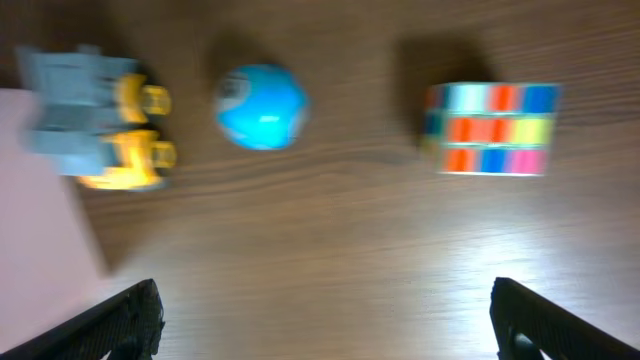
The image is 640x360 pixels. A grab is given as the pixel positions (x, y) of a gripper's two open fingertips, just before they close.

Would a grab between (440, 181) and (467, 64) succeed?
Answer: Yes

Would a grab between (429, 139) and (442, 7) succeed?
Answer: No

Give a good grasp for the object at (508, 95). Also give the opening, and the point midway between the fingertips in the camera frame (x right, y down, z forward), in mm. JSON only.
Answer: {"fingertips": [[476, 181], [487, 67]], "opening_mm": 78, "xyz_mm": [114, -36, 222]}

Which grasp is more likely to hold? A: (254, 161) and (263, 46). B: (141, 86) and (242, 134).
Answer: A

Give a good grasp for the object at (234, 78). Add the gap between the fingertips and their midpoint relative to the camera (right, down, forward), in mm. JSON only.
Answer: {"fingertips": [[259, 50], [271, 160]], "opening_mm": 78, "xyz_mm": [-37, -52, 234]}

